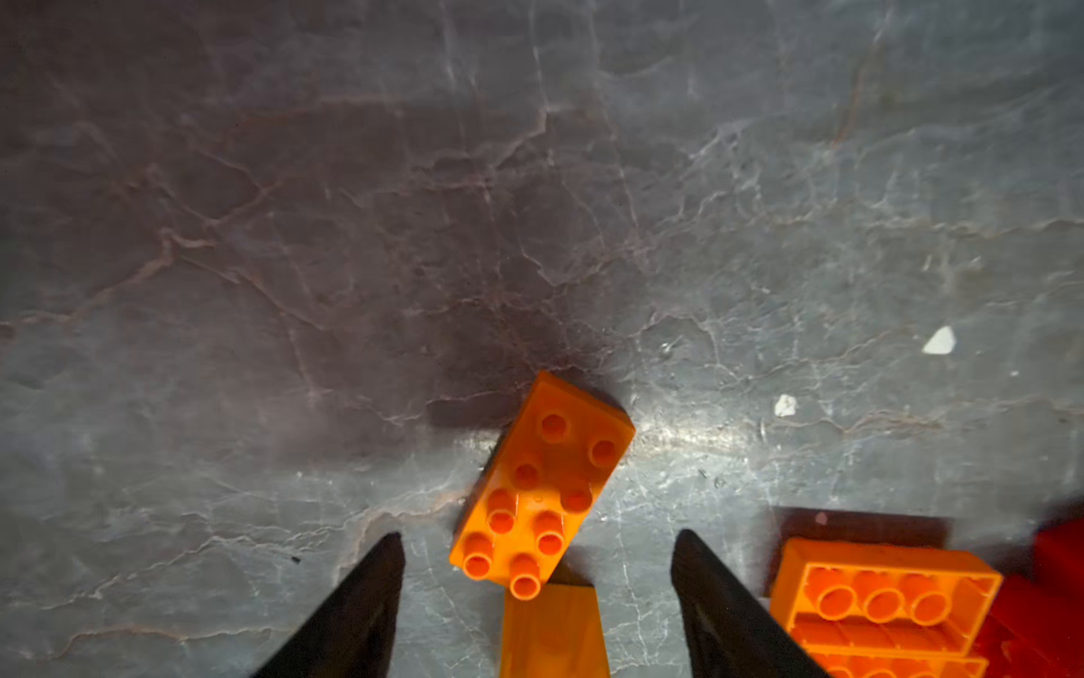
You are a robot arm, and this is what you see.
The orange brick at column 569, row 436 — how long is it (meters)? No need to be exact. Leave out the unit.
0.07
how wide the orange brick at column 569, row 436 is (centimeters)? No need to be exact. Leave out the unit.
3
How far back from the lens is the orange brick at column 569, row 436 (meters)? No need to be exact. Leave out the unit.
0.11
